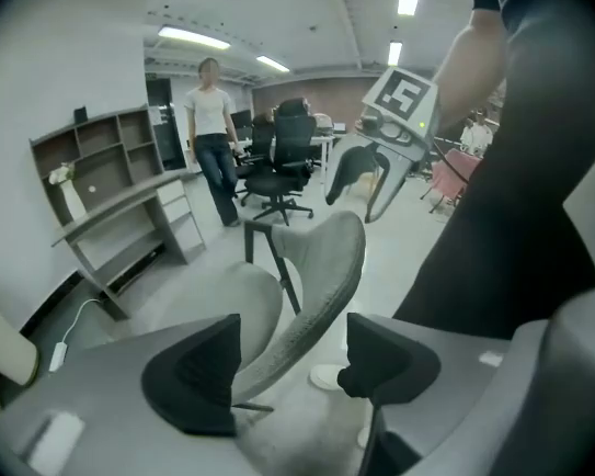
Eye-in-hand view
Give the pixel coordinates of a person.
=> (209, 134)
